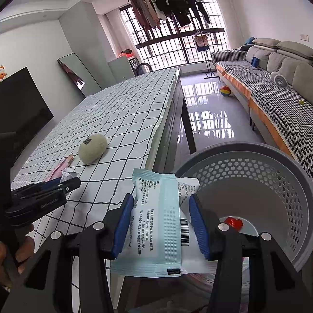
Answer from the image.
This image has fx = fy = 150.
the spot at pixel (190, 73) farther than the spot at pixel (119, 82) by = 104 cm
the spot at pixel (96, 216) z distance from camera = 20 cm
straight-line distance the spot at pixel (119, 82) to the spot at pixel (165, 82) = 195 cm
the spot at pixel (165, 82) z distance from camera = 60 cm
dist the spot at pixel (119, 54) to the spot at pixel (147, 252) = 373 cm
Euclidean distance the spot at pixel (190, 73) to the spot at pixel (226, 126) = 254 cm
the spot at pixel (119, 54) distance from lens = 278 cm
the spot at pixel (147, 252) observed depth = 8 cm
